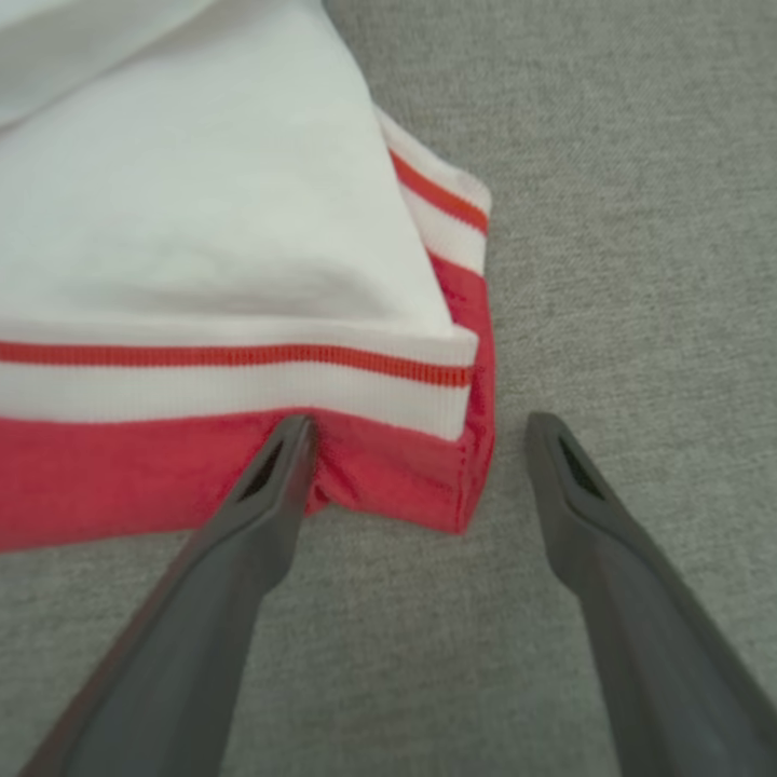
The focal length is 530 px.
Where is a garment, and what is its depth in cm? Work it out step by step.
Position in the image: (12, 359)
Endpoints: (71, 92), (111, 534)
Apparent span = sqrt((111 - 71)^2 + (534 - 92)^2) = 444 px
Actual span: about 8.3 cm
Distance from the camera = focal length * actual span / apparent span = 530 * 8.3 / 444 = 9.9 cm
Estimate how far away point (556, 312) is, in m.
0.11
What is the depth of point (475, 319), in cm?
9.9
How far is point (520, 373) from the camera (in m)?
0.11
